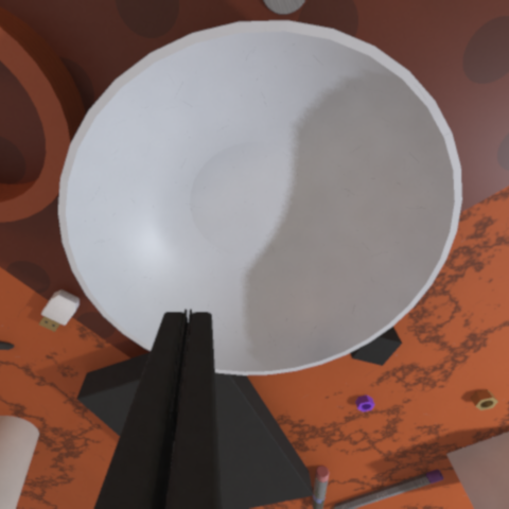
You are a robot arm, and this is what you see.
### How much left-right adjustment before the fingers are lined up with the plug in inches? Count left as positive.
4.1

### How far is the cube at (379, 348) beyond where the jaws currently end, along the gripper axis in inches?
3.6

### Straight-line distance, gripper fingertips to the bowl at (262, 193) in inches?
4.5

### how far in front of the tool tip is the roll of tape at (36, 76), along the approach
Measure in inches.
3.5

### Looking at the gripper, is the nut at (484, 400) off to its left or its right?
right

### For this image, determine the depth of the plug. Measure in inches.
9.4

